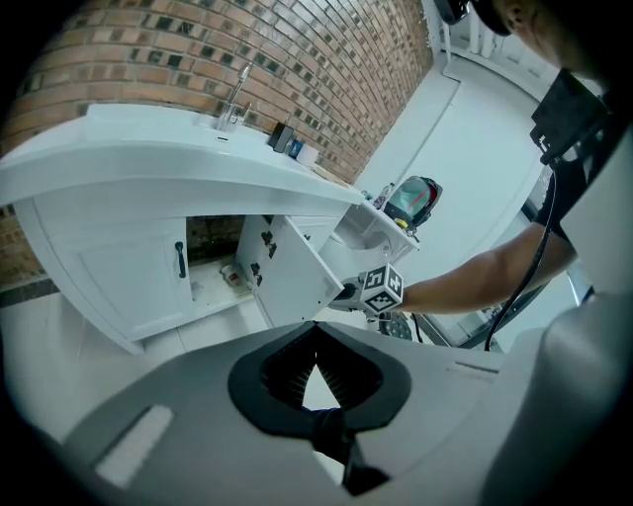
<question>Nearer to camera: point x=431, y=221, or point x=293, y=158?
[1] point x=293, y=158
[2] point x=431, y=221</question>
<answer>1</answer>
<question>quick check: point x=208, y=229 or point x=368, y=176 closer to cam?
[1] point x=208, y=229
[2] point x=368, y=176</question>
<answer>1</answer>
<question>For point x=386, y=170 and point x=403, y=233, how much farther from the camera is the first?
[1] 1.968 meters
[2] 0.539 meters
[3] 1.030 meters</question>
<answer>2</answer>
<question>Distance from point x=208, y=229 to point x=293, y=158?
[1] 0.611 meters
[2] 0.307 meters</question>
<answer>1</answer>
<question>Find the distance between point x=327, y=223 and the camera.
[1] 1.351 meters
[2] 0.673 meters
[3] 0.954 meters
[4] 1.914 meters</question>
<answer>2</answer>
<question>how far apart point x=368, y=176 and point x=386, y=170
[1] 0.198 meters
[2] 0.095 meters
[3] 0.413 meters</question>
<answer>1</answer>
